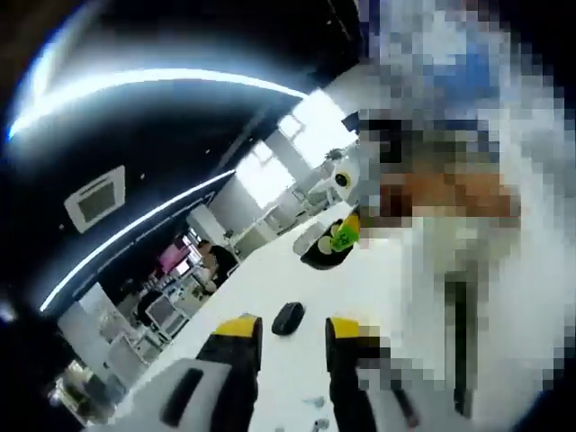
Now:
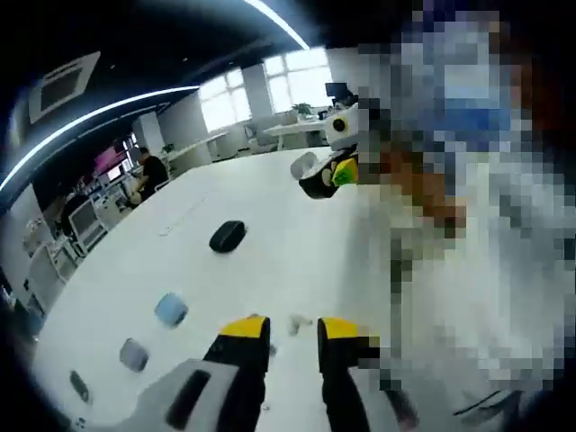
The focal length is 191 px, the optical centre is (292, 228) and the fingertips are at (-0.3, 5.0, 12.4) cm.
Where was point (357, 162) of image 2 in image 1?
[361, 214]
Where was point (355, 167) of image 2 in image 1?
[357, 223]
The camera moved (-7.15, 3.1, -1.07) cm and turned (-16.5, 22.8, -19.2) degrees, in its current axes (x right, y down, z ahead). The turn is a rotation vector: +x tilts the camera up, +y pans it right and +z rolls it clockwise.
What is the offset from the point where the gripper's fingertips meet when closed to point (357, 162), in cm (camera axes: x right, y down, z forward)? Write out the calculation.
In image 1: (361, 214)
Lens distortion: small
With the camera's turn undone = (361, 214) rotated by (16.5, -22.8, 19.2) degrees = (294, 170)
Shift in x = 294 − 357 = -63 px
Pixels from centre = 294 − 292 = 2 px
Depth = (focal length × move right − pixels from centre × move ahead) ÷ shift = (191 × (-7.15) − 2 × (-1.07)) ÷ (-63) = (-1365.65 − (-2.14)) ÷ (-63) = -1363.51 ÷ (-63) = 21.6 cm
Right of the camera ≈ 8.1 cm
Down from the camera ≈ -8.2 cm
Offset = (right, down, depth) − fingertips = (8.1, -8.2, 21.6) − (-0.3, 5.0, 12.4) = (8.4, -13.2, 9.2) cm
Between the fingers? no
